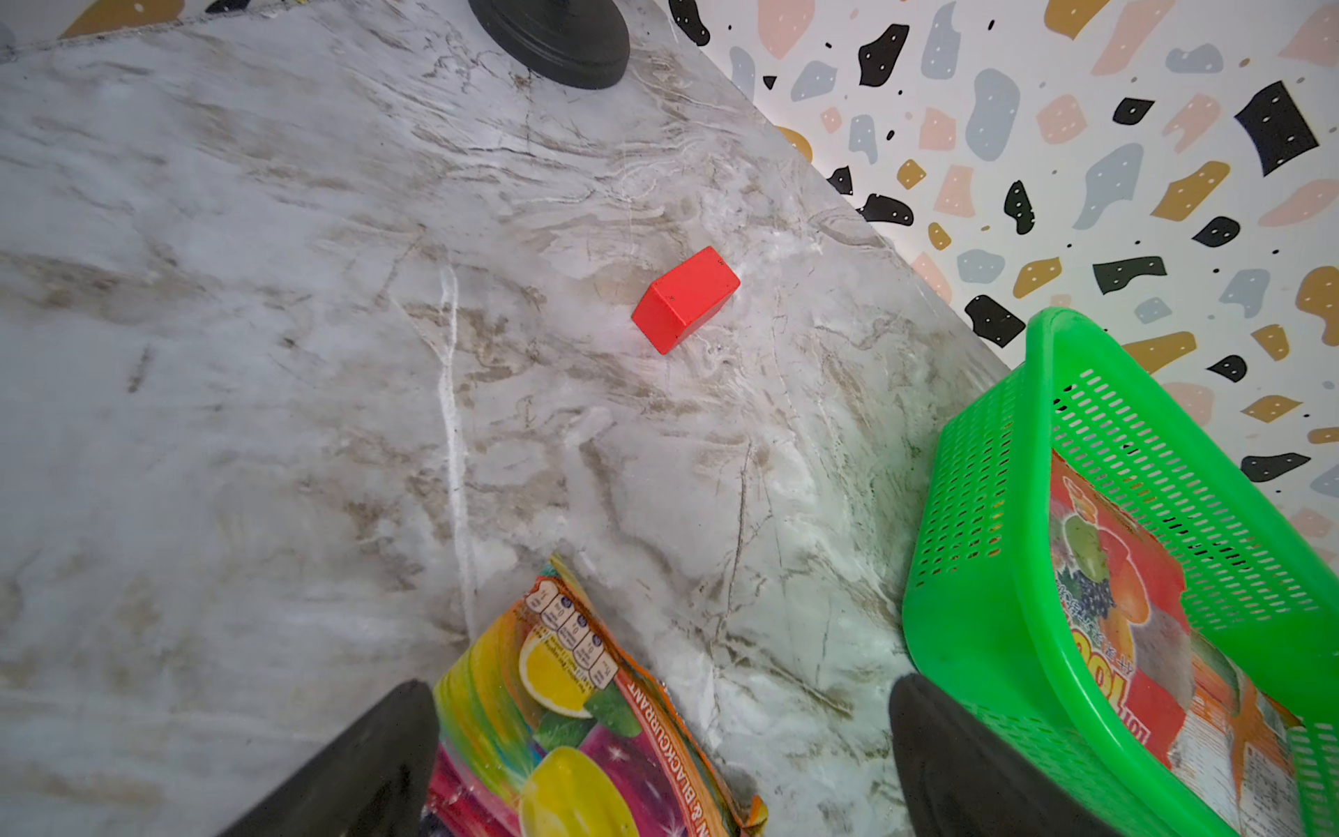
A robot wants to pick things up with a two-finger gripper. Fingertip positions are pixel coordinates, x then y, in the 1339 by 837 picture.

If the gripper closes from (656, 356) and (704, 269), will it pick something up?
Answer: Yes

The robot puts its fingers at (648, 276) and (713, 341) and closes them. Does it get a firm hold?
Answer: Yes

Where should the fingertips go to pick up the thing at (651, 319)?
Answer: [[653, 274], [711, 342]]

